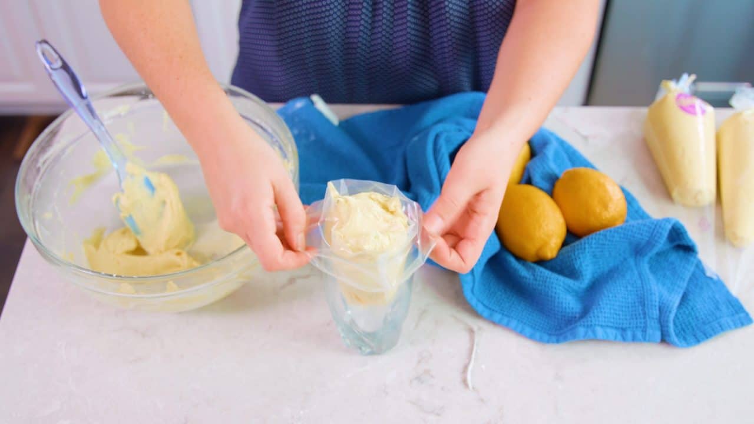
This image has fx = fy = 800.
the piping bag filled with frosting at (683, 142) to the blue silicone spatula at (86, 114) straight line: 0.60 m
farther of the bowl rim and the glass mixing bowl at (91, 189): the glass mixing bowl
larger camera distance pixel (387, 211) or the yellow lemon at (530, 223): the yellow lemon at (530, 223)
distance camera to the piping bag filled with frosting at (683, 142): 0.83 m
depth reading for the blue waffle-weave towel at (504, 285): 0.75 m
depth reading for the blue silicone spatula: 0.75 m
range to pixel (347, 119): 0.90 m
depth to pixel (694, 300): 0.73 m
